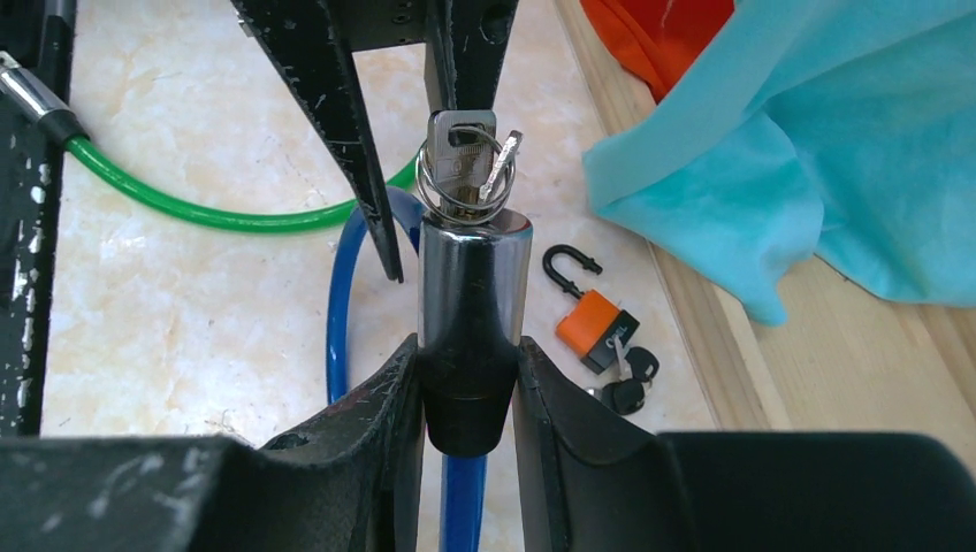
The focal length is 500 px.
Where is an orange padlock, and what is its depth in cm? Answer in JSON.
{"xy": [597, 322], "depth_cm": 33.5}
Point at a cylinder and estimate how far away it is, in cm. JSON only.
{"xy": [472, 255], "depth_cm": 10.0}
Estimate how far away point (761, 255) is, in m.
0.324
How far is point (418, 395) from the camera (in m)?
0.107
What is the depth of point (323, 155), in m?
0.361
